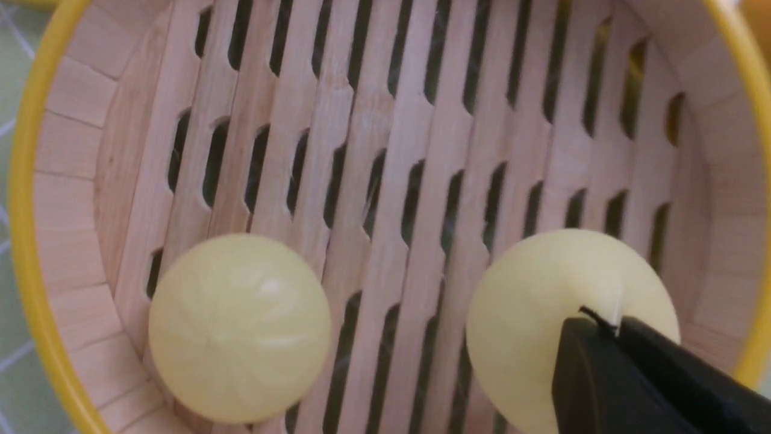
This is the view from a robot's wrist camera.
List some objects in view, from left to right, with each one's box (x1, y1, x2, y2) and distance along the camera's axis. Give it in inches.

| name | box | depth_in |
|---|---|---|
| round bamboo steamer basket | [10, 0, 771, 434] | 7.4 |
| pale yellow bun | [149, 234, 331, 424] | 5.9 |
| pale yellow bun | [467, 230, 680, 434] | 5.7 |

